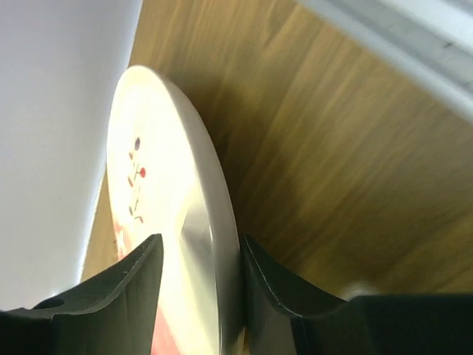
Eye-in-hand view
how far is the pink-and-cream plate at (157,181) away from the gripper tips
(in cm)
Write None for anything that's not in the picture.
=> 6.8 cm.
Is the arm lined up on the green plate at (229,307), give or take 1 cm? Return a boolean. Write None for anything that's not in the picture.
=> None
